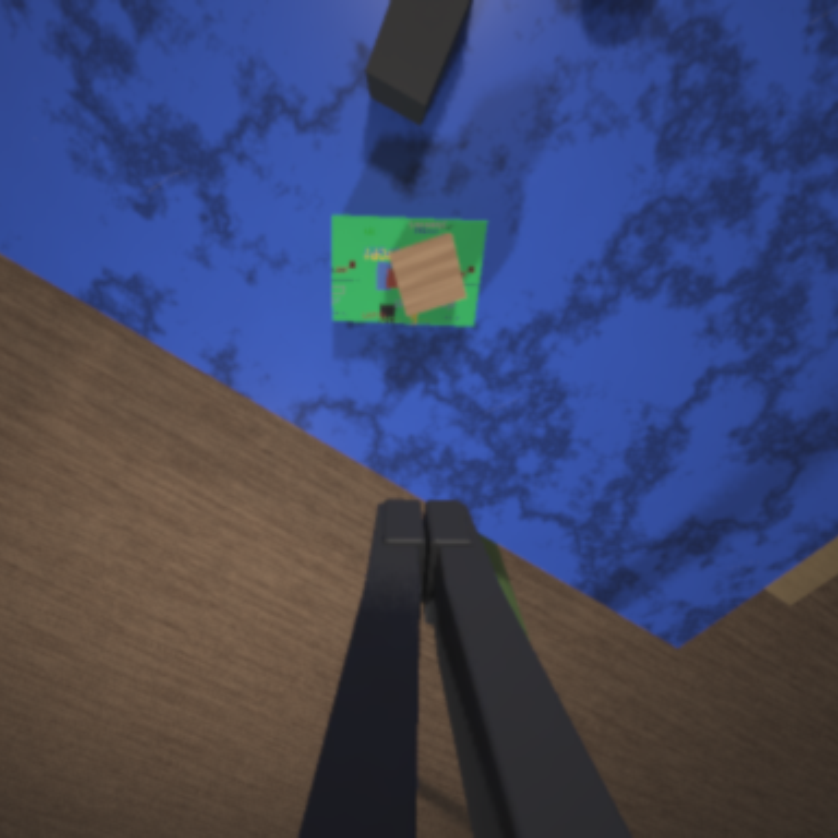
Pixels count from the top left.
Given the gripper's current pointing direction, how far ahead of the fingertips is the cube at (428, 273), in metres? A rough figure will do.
Approximately 0.16 m.
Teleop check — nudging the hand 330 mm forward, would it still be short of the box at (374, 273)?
No.
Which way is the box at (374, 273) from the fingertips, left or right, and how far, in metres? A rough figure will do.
Something like 0.02 m to the left.
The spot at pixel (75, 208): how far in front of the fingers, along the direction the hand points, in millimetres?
I'd say 247 mm.
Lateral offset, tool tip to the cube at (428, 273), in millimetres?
Something like 14 mm to the right.
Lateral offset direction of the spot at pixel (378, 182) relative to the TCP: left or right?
From what I can see, left.
